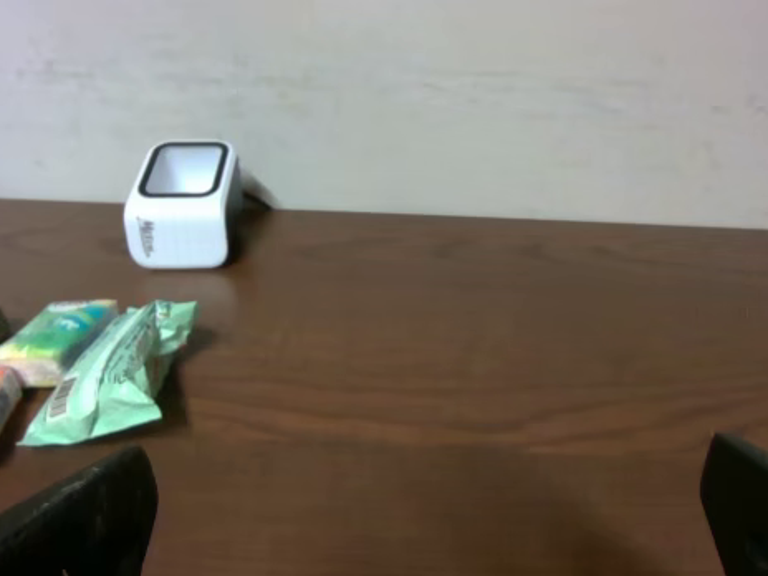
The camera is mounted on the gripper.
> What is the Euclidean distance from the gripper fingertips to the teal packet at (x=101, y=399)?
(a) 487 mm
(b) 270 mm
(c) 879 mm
(b)
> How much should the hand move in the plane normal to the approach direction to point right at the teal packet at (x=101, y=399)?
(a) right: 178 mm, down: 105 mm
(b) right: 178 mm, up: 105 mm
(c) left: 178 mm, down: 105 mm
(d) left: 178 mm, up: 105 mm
(c)
